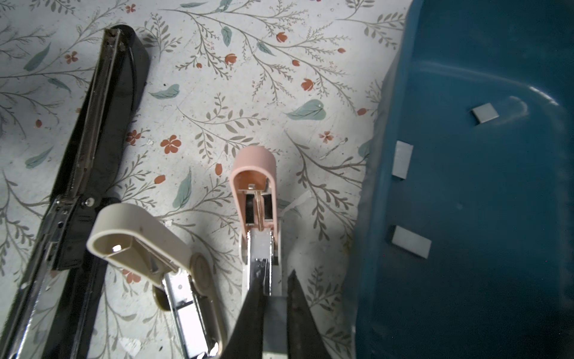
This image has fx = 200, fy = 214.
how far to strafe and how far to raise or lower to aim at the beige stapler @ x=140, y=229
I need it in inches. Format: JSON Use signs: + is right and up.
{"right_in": -2.5, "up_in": 0.9}

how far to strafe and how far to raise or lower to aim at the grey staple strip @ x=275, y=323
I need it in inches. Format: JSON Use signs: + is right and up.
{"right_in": 0.0, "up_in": -0.3}

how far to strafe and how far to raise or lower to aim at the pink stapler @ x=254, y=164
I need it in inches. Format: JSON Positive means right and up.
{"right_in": -0.3, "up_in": 2.0}

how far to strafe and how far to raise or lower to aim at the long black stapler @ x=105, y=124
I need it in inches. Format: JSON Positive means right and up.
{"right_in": -5.0, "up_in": 2.0}

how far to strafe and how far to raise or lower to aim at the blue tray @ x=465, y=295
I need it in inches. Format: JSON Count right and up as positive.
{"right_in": 5.0, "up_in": -1.6}

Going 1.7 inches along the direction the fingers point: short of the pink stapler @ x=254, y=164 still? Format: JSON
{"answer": false}

